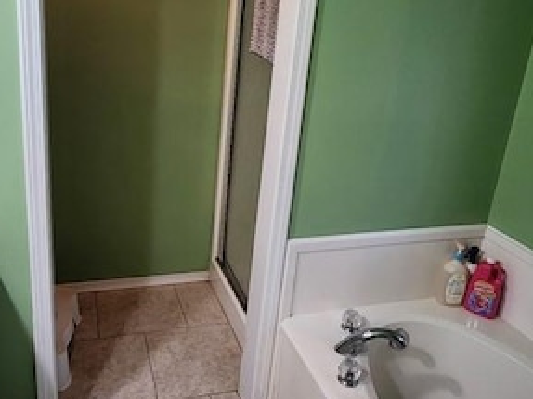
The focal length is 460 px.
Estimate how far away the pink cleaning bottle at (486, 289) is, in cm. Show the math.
Edges: (493, 260), (478, 317)
True span ≈ 22.9 cm
Span in the image = √((493 − 478)² + (317 − 260)²) = 59 px
Depth = focal length × true span ÷ span in the image = 460 × 22.9 ÷ 59 = 178.5 cm
